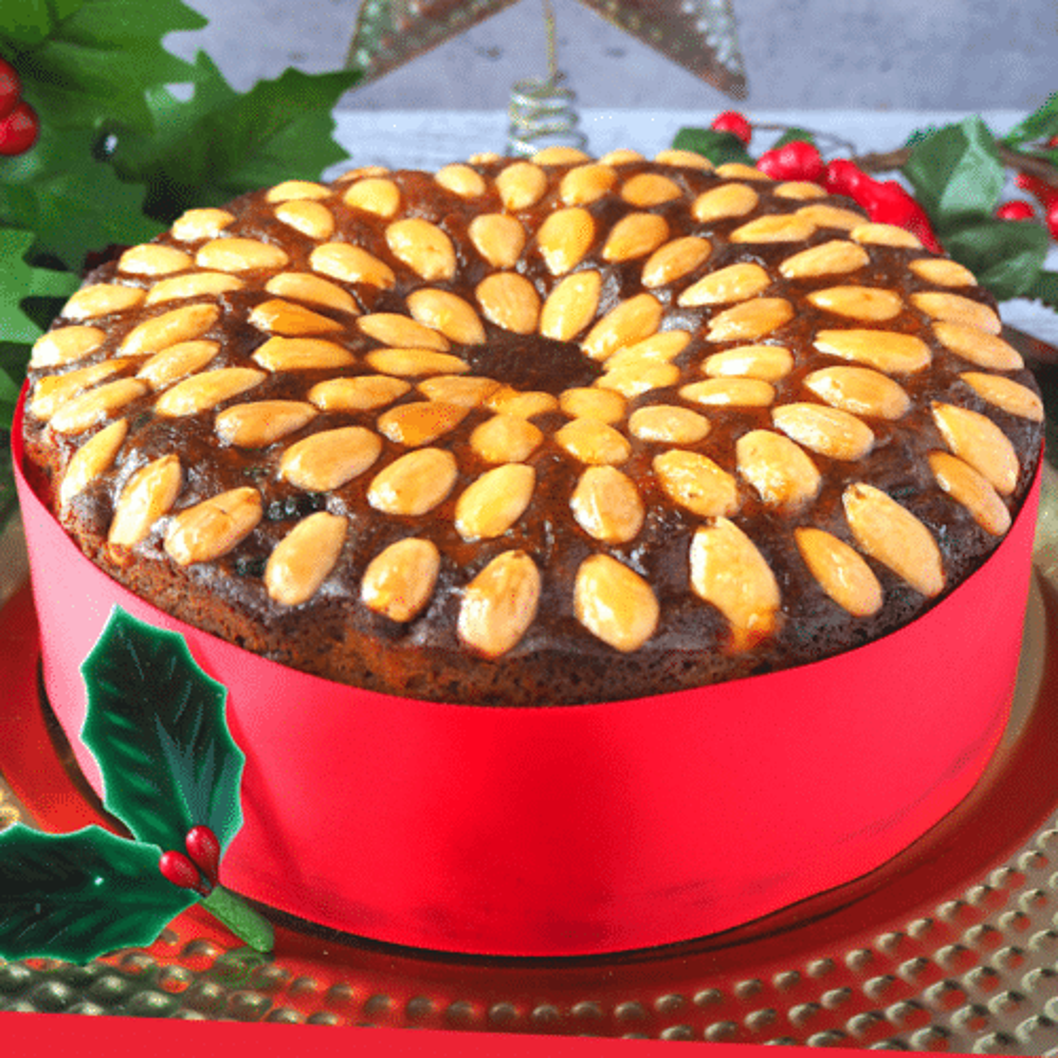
Q: What depth does the camera see the point at (585, 633) at?
A: Looks like 13.4 inches.
Q: what is distance of the round fruit cake to the camera
A: The depth is 15.0 inches.
Q: Note to self: check how much farther the point at (436, 341) is from the camera than the whole blanched almond located at (735, 580).
A: About 2.7 inches.
Q: How far from the camera would you say the green holly leaf located at (159, 735) is?
A: 13.7 inches or so.
Q: What's the depth to the point at (642, 504)?
A: 14.0 inches.
Q: For this image, determine the depth of the point at (432, 561).
A: That's 13.7 inches.
Q: Let me check the distance from the point at (585, 633) to the round fruit cake located at (534, 422).
A: Straight line: 2.3 inches.
